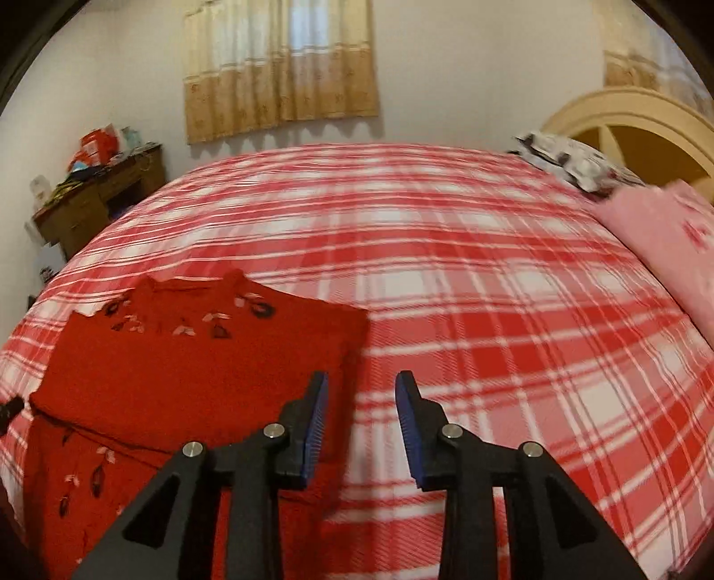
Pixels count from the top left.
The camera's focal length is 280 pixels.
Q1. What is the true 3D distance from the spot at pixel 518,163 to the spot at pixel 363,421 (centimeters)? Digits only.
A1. 108.2

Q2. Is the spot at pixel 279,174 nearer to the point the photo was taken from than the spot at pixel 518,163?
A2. yes

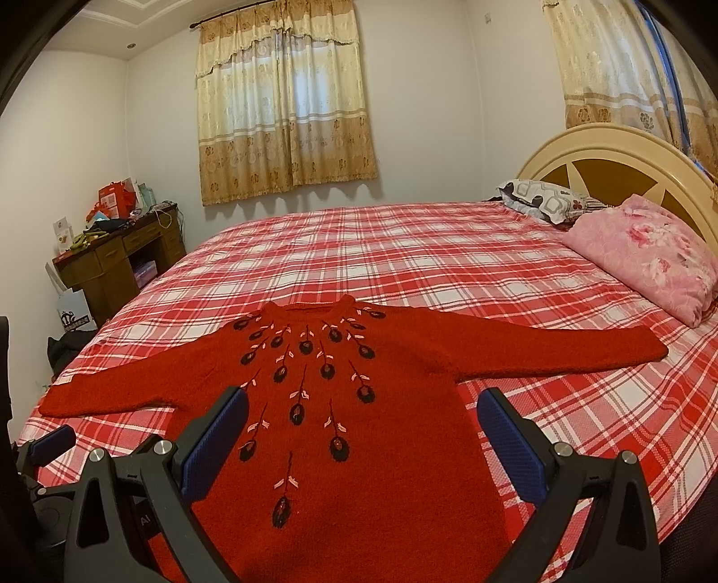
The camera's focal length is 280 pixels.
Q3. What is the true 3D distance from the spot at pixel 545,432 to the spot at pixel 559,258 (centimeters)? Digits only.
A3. 58.8

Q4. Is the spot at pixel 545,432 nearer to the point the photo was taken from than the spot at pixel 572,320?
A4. yes

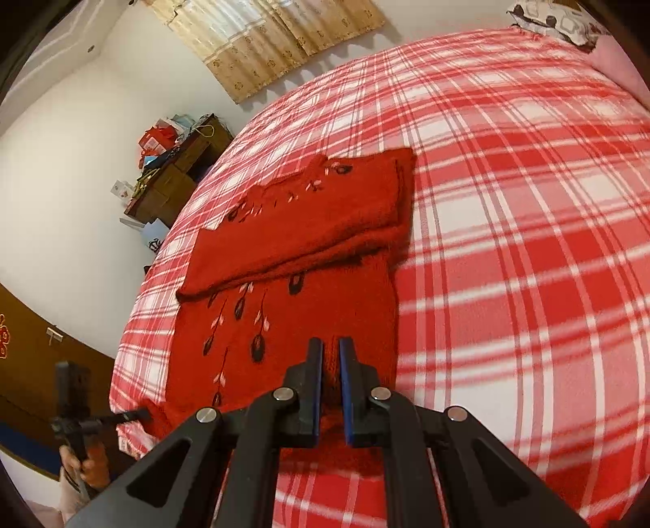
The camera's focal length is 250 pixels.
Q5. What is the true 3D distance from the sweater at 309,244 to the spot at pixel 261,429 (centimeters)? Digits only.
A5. 20.0

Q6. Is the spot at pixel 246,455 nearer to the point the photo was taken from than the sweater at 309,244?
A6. yes

